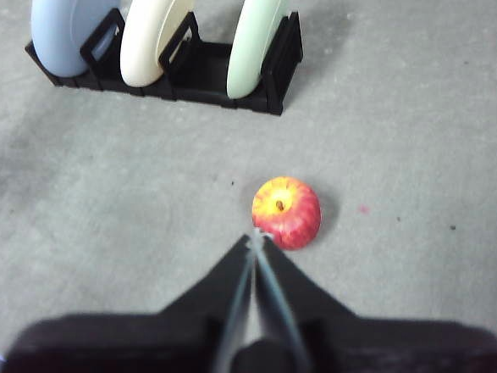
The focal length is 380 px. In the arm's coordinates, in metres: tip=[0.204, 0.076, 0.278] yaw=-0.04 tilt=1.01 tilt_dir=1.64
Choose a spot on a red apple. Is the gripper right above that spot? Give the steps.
Red apple: pixel (286, 212)
Going straight down, the gripper lands at: (305, 370)
Offset right in the image ≈ -0.005 m
Offset up in the image ≈ 0.127 m
Image right, in the arm's axes = (cos(yaw), sin(yaw)) = (cos(-0.04), sin(-0.04)) = (0.999, -0.040)
Image up, in the arm's axes = (-sin(yaw), cos(yaw)) = (0.040, 0.999)
Move = offset right × image right + offset up × image up = -0.005 × (0.999, -0.040) + 0.127 × (0.040, 0.999) = (0.000, 0.127) m
Target = tip + move = (0.204, 0.076) + (0.000, 0.127) = (0.204, 0.203) m
Distance to move = √(0.000² + 0.127²) = 0.127 m
Lined up (within 0.02 m)? 0.127 ≥ 0.02, so no
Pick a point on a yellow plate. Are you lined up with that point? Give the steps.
Yellow plate: pixel (157, 24)
Going straight down, the gripper lands at: (305, 370)
Offset right in the image ≈ -0.140 m
Offset up in the image ≈ 0.342 m
Image right, in the arm's axes = (cos(yaw), sin(yaw)) = (cos(-0.04), sin(-0.04)) = (0.999, -0.040)
Image up, in the arm's axes = (-sin(yaw), cos(yaw)) = (0.040, 0.999)
Move = offset right × image right + offset up × image up = -0.140 × (0.999, -0.040) + 0.342 × (0.040, 0.999) = (-0.126, 0.347) m
Target = tip + move = (0.204, 0.076) + (-0.126, 0.347) = (0.078, 0.423) m
Distance to move = √((-0.126)² + 0.347²) = 0.369 m
Lined up (within 0.02 m)? 0.369 ≥ 0.02, so no
